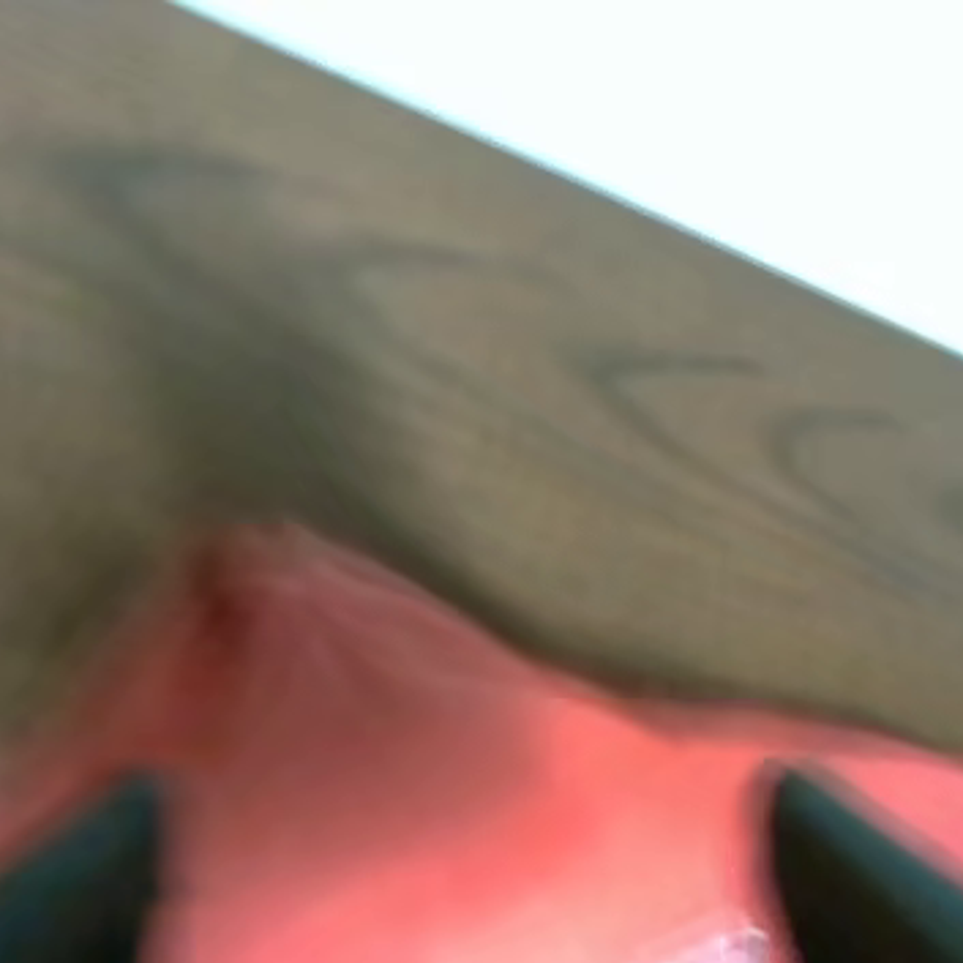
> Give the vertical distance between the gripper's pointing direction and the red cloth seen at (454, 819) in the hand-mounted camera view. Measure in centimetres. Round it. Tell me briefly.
Just 11 cm down.
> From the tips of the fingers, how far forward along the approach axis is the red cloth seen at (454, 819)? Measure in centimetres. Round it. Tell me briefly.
The red cloth seen at (454, 819) is 11 cm ahead.
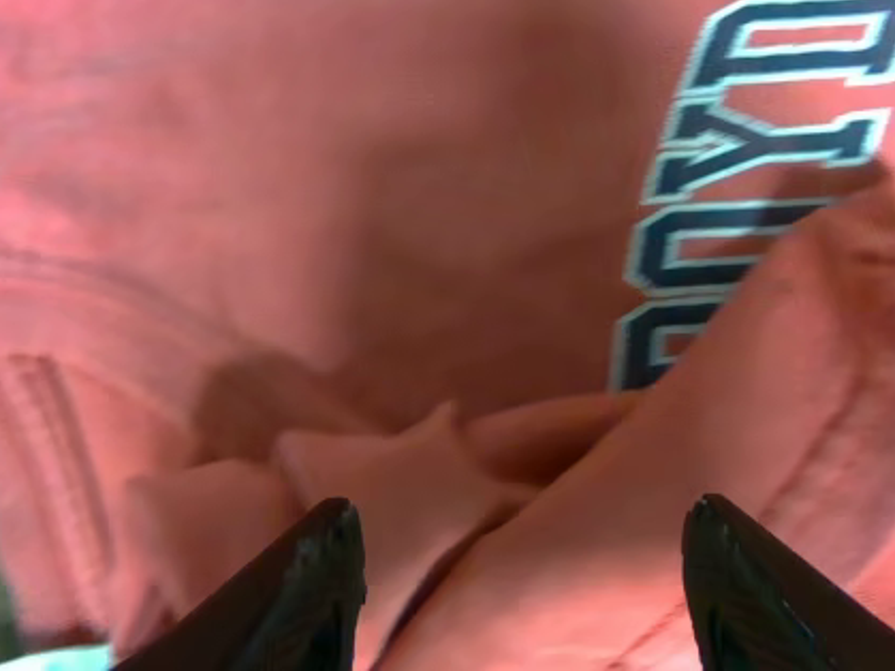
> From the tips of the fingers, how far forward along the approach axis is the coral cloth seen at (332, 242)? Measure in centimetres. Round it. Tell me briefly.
The coral cloth seen at (332, 242) is 6 cm ahead.
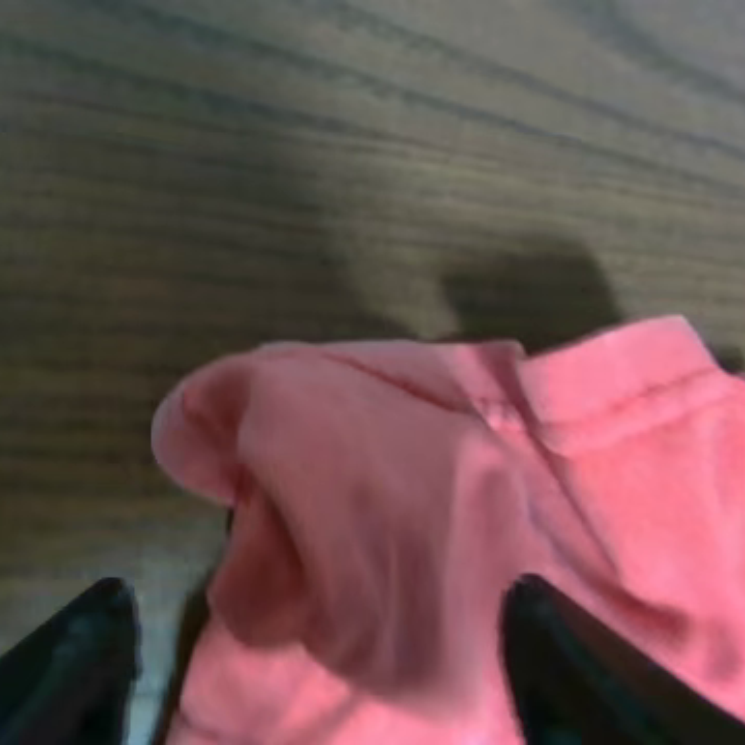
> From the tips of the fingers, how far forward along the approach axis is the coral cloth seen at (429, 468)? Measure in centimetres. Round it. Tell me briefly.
The coral cloth seen at (429, 468) is 4 cm ahead.
